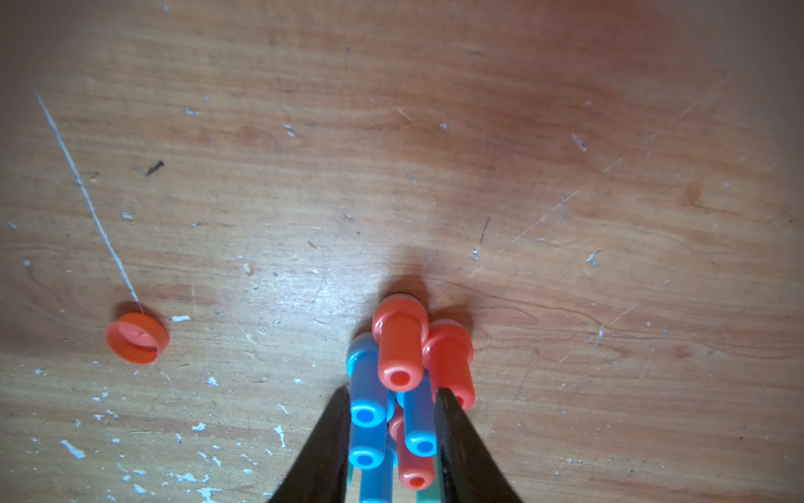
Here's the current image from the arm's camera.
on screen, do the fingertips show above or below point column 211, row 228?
below
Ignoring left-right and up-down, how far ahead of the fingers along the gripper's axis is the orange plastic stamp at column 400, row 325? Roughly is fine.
3 centimetres
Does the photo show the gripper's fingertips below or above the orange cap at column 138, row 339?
below
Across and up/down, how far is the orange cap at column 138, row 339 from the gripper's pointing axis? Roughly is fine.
left: 14 centimetres, down: 2 centimetres
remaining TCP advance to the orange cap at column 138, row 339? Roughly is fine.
5 centimetres
